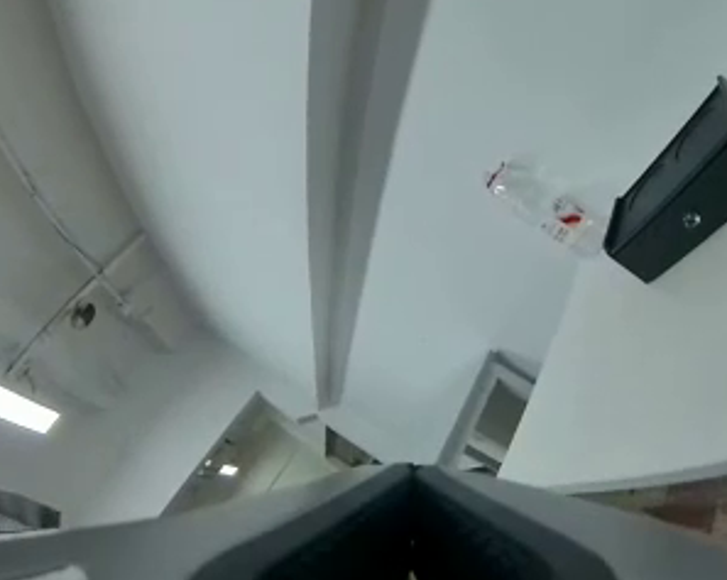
Q: What depth does the camera see point (495, 145) at? In centimeters, please.
A: ~73.8 cm
Q: Need the closer of point (669, 42) and point (130, 422) to the camera.
A: Point (669, 42)
Q: In terms of distance to the camera, which is greater: point (591, 392) or point (290, 475)?
A: Point (290, 475)
Q: How distant is point (130, 422) from point (591, 392)? In centimeters, please.
A: ~400.3 cm
Q: Where along the depth axis is point (713, 378), counting from the camera? In centimeters, please.
A: ~22.1 cm
Q: How far is point (309, 116) from where the picture was taken? In centimeters, please.
A: ~80.4 cm
Q: Can you estimate how far point (309, 116) is from point (495, 145)? In centimeters, please.
A: ~42.3 cm
